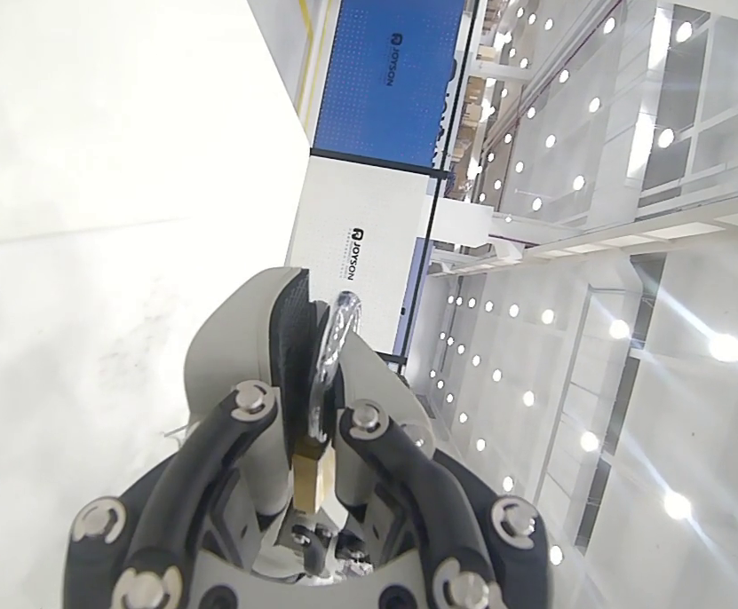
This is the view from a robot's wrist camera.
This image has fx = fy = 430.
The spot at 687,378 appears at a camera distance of 439.4 centimeters.
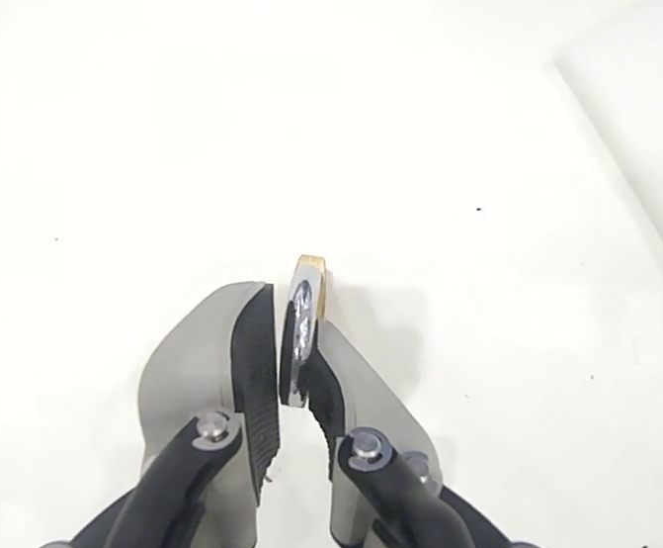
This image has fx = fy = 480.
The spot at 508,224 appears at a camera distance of 17.3 centimeters.
